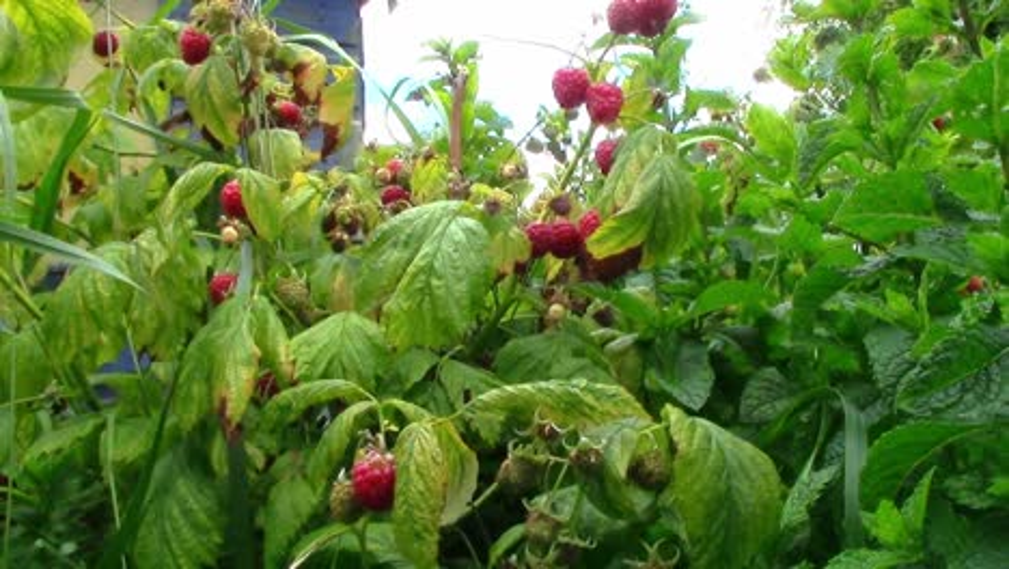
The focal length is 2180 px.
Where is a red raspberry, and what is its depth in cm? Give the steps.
Location: (376, 479)
Opposite edges: (374, 509), (376, 449)
Size in pixels = sqrt((376 - 374)**2 + (509 - 449)**2) = 60 px
True size ~ 2.1 cm
Distance = focal length * true size / size in pixels = 2180 * 2.1 / 60 = 76.3 cm
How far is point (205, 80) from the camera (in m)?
0.914
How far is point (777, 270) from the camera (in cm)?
92.0
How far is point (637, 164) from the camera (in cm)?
86.2
